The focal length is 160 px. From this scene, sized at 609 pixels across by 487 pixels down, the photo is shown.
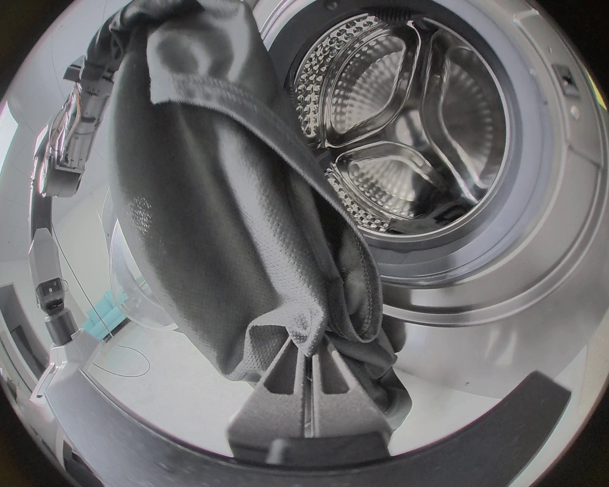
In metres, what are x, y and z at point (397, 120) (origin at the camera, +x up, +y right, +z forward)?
(0.271, 0.203, 0.285)

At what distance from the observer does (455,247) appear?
13.0 centimetres

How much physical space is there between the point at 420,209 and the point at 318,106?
411 millimetres

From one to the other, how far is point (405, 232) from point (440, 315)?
131mm

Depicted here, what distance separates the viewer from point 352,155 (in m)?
0.43

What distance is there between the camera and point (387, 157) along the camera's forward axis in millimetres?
359

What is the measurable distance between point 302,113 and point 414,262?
1.406 ft

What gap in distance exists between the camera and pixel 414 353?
0.739ft

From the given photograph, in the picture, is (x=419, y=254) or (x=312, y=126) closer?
(x=419, y=254)

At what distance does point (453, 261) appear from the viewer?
0.399 feet

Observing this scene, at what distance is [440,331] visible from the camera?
6.62 inches

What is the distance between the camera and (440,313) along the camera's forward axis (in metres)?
0.16

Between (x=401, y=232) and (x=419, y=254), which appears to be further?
(x=401, y=232)

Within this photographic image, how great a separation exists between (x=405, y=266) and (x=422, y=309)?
0.08 meters

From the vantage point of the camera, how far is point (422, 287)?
16.7 cm

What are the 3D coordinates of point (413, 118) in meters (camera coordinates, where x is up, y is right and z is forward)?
(0.262, 0.227, 0.257)

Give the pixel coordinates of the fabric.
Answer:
[216, 222]

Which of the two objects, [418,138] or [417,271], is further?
[418,138]

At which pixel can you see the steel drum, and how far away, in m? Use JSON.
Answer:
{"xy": [405, 127], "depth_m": 0.282}
